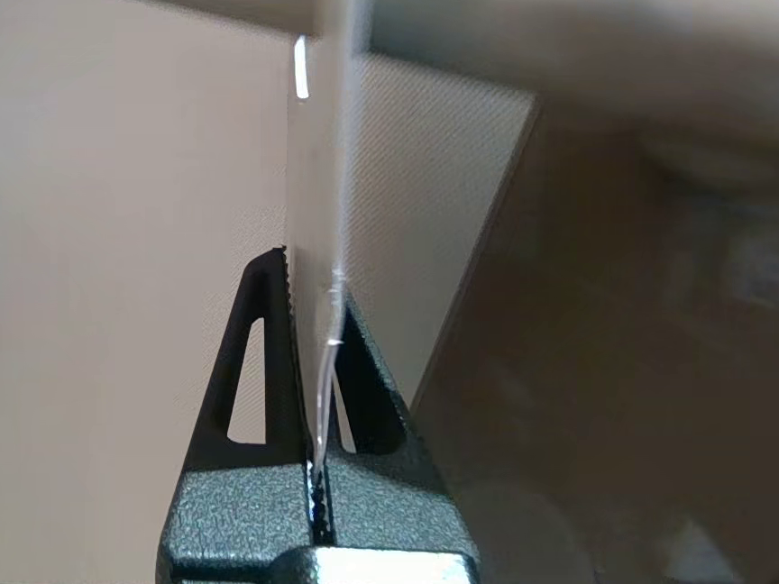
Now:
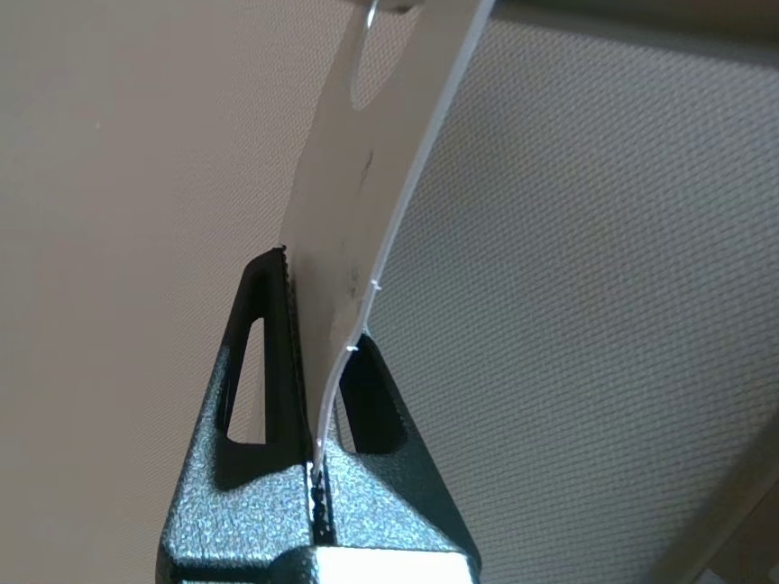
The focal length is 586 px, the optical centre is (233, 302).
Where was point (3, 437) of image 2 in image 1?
[28, 382]
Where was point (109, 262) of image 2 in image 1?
[89, 220]
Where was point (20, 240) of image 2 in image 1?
[25, 209]
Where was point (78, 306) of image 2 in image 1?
[71, 260]
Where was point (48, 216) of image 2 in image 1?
[43, 186]
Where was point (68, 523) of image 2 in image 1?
[82, 447]
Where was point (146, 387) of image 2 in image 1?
[124, 320]
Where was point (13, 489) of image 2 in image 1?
[40, 427]
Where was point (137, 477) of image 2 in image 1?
[125, 397]
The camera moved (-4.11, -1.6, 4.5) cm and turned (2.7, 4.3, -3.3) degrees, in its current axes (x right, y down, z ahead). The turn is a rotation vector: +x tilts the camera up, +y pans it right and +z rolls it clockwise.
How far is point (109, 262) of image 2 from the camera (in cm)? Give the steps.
In image 1: (89, 220)
Lens distortion: small
With the camera's turn undone = (89, 220) rotated by (-2.7, -4.3, 3.3) degrees = (47, 237)
Shift in x = 47 - 109 = -62 px
Pixels from centre = 47 - 233 = -186 px
Depth = (focal length * move right - pixels from centre * move ahead) / shift = (586 * (-4.11) - (-186) * 4.5) / (-62) = (-2408.46 - (-837)) / (-62) = -1571.46 / (-62) = 25.3 cm
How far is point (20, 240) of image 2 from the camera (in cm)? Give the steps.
In image 1: (25, 209)
Lens distortion: small
With the camera's turn undone = (25, 209) rotated by (-2.7, -4.3, 3.3) degrees = (-19, 221)
Shift in x = -19 - 20 = -39 px
Pixels from centre = -19 - 233 = -252 px
Depth = (focal length * move right - pixels from centre * move ahead) / shift = (586 * (-4.11) - (-252) * 4.5) / (-39) = (-2408.46 - (-1134)) / (-39) = -1274.46 / (-39) = 32.7 cm
